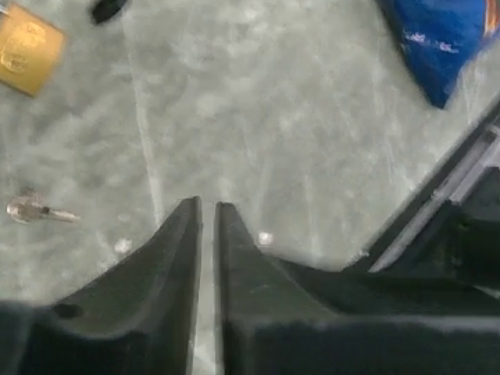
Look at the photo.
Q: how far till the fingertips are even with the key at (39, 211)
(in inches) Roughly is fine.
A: About 3 in along the axis.
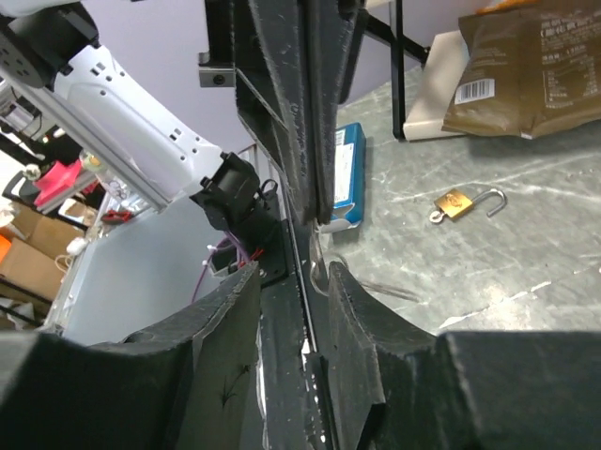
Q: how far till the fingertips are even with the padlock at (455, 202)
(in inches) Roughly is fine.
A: About 9 in along the axis.
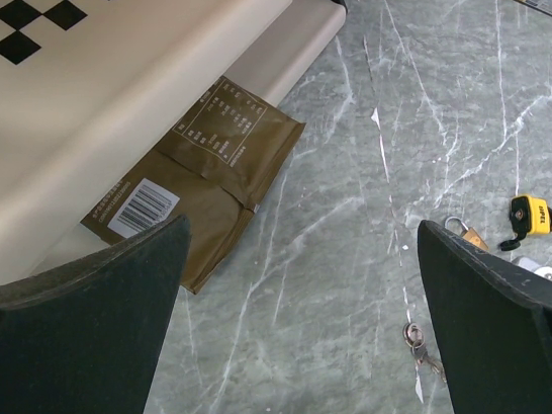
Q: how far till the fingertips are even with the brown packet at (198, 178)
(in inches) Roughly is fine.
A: About 5 in along the axis.
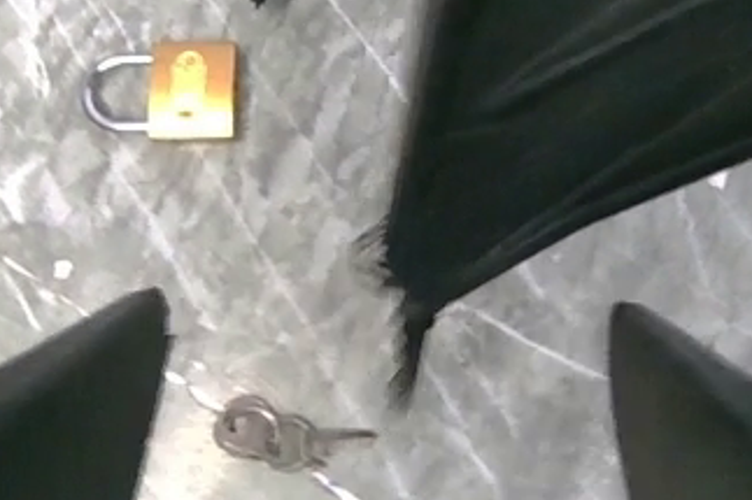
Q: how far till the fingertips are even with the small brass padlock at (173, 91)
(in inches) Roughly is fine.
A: About 6 in along the axis.
